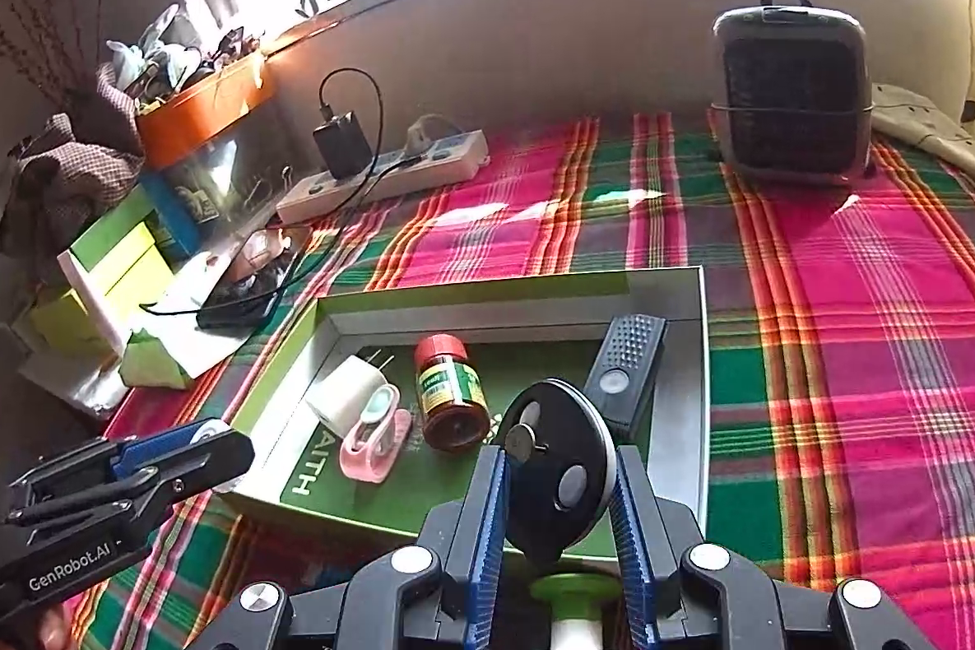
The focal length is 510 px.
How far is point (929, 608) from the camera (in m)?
0.126
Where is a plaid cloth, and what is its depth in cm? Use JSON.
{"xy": [919, 423], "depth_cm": 18.1}
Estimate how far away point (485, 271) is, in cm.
34.4
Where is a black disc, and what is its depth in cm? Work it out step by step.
Position in the image: (563, 452)
Endpoints: (548, 379), (565, 549)
Size in the image = √((565 − 548)² + (549 − 379)²) = 171 px
Physical size ≈ 4.1 cm
Distance from the camera = focal length × physical size / size in the image = 510 × 4.1 / 171 = 12.2 cm
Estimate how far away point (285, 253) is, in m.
0.439
